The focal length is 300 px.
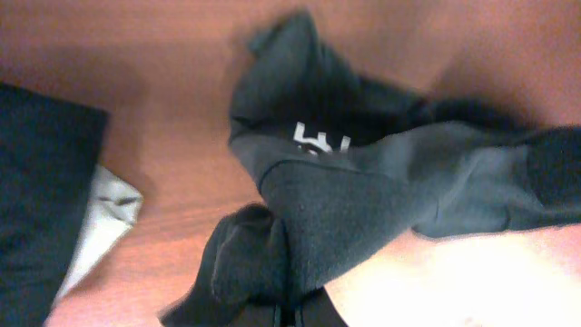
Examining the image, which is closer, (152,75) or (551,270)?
(152,75)

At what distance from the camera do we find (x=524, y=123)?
0.480m

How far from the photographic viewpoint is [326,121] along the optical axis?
428mm

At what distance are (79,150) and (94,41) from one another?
0.176 m

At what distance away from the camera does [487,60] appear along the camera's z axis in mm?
486

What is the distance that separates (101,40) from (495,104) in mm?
603

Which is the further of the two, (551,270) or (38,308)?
(551,270)

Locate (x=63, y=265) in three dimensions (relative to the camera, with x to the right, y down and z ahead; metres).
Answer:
(-0.238, 0.105, 0.302)

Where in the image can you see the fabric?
[364,182]

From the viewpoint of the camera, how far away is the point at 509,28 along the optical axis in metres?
0.501

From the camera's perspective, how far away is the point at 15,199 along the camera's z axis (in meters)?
0.288

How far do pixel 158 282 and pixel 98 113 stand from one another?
21.7cm

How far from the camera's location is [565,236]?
1.520ft

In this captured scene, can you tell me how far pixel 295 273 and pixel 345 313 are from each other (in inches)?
14.69

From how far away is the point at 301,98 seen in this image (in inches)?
16.93

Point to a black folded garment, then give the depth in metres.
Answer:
(37, 190), 0.297 metres

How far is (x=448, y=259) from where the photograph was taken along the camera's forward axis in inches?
16.92

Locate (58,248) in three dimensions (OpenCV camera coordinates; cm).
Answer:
(-24.0, 8.7, 30.0)

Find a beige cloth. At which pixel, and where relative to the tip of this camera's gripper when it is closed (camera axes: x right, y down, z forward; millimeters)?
(103,213), offset (-211, 22, 234)

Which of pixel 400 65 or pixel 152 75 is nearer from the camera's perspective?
pixel 152 75
